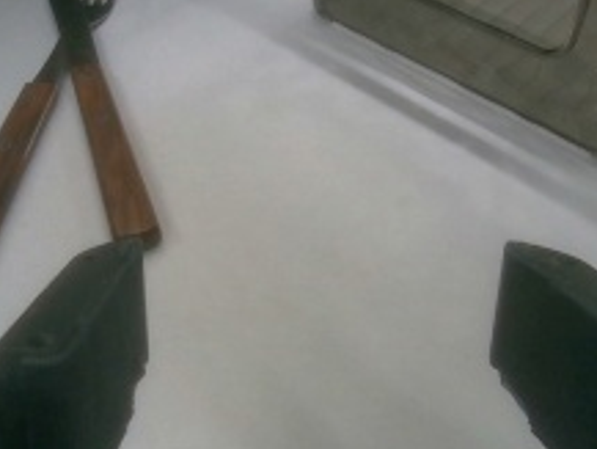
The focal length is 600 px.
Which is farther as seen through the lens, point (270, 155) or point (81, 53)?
point (81, 53)

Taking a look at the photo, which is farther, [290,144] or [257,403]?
[290,144]

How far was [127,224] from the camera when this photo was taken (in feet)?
0.650

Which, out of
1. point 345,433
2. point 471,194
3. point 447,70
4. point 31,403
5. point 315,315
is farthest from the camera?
point 447,70

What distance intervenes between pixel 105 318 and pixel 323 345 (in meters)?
0.108

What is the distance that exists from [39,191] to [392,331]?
141 millimetres

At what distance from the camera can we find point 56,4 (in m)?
0.282

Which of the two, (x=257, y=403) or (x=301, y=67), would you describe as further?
(x=301, y=67)

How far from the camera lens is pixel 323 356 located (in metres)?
0.177

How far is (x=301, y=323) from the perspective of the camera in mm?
184

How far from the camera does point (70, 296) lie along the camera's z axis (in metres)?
0.081

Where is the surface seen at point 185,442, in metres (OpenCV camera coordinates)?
(-0.032, 0.061, 0.164)

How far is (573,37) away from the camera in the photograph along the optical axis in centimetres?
18.8

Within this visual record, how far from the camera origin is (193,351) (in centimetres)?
18.1

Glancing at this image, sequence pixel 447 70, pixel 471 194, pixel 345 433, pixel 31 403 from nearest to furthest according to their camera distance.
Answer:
pixel 31 403, pixel 345 433, pixel 471 194, pixel 447 70

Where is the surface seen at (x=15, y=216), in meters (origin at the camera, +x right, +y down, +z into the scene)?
(-0.105, -0.003, 0.216)

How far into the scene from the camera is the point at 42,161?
0.231m

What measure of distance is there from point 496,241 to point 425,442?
0.071 meters

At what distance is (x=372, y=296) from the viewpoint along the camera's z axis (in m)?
0.188

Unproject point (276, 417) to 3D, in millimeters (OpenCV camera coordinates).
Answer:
(-6, 54, 167)

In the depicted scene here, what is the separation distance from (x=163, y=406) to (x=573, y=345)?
12.3 centimetres

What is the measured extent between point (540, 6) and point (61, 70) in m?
0.191

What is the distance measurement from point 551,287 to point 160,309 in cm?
13.2
